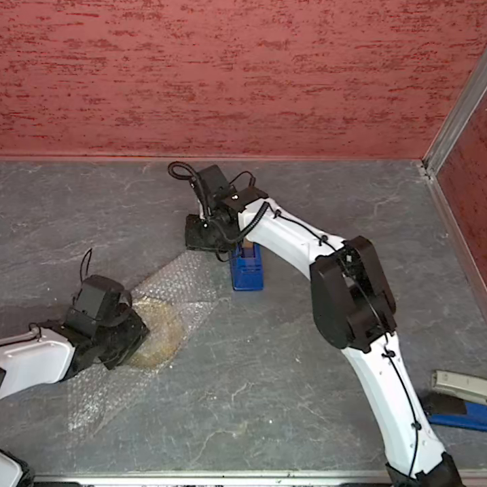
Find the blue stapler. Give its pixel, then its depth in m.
(477, 417), 0.819 m
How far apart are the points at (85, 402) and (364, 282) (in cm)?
51.1
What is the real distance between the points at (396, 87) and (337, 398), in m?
0.680
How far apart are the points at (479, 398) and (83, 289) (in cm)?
70.5
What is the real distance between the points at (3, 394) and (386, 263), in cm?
82.5
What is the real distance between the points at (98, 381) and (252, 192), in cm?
43.3
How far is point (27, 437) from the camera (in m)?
0.829
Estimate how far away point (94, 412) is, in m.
0.847
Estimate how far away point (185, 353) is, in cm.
91.9
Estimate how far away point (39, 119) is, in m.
1.173
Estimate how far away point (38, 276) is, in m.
1.020
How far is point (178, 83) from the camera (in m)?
1.084
